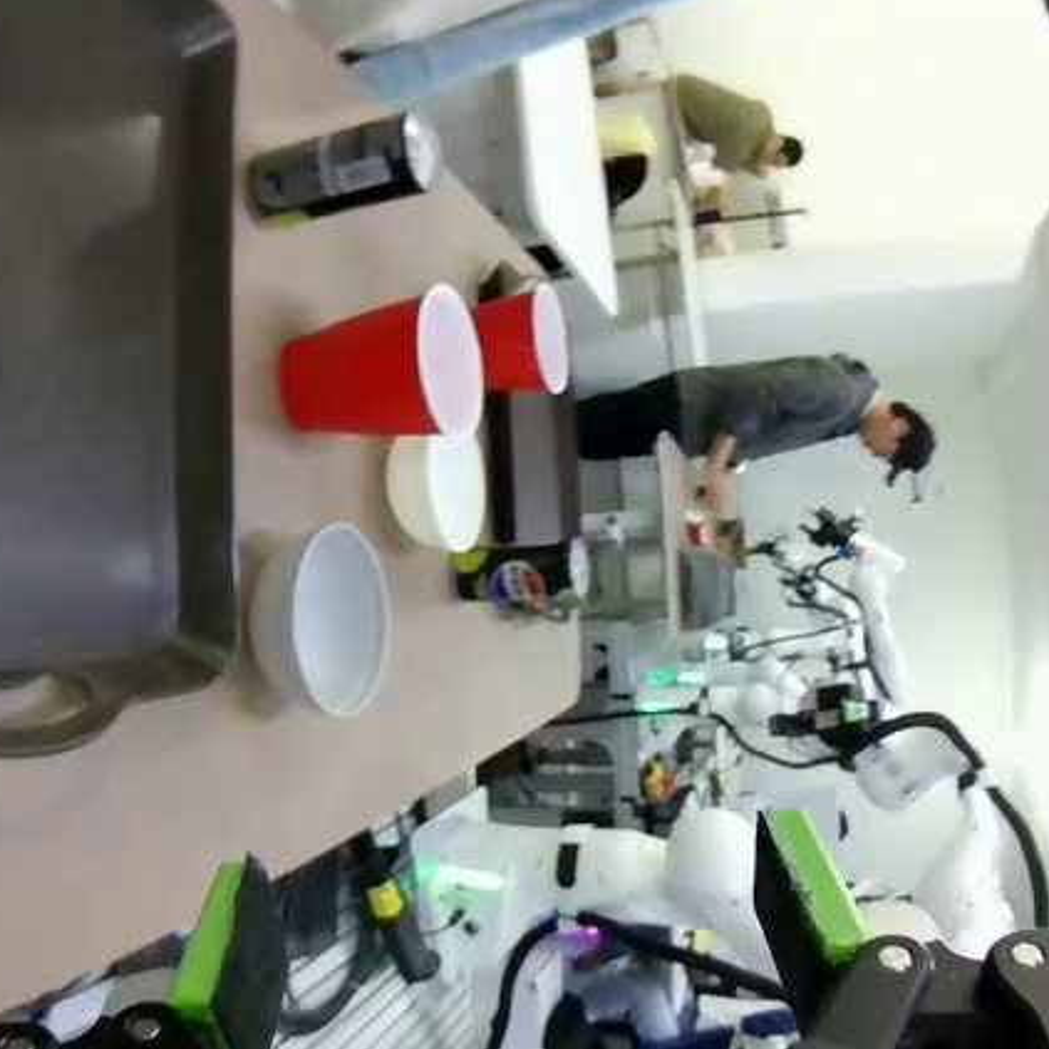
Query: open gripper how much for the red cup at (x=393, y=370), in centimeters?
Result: 7.7
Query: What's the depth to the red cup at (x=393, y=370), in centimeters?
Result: 51.0
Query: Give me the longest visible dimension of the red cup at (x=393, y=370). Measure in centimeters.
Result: 13.2
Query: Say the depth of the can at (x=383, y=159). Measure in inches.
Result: 19.4
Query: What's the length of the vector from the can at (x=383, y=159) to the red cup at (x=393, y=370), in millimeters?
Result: 124
